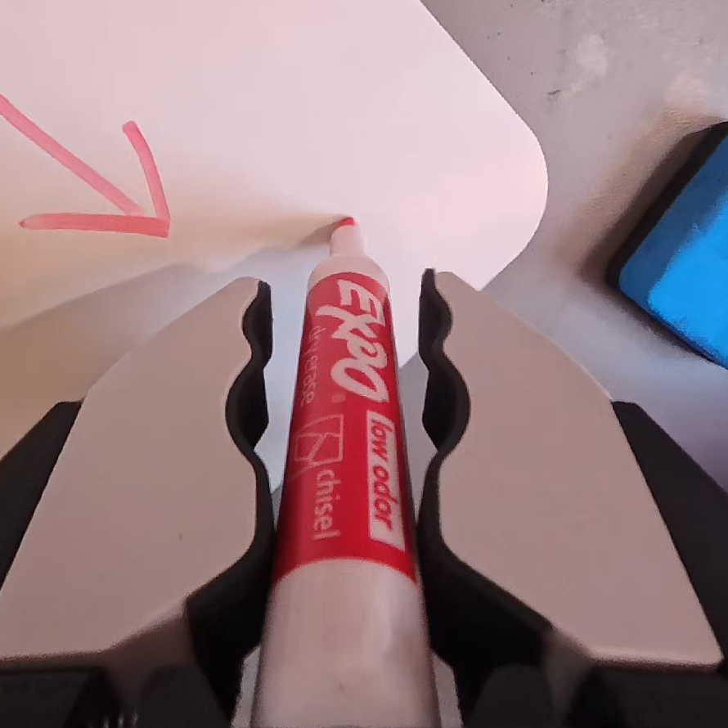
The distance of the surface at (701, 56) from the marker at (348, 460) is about 139 millimeters.
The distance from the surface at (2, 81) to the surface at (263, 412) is 98 millimeters.
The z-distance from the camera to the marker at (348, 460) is 84 millimeters.
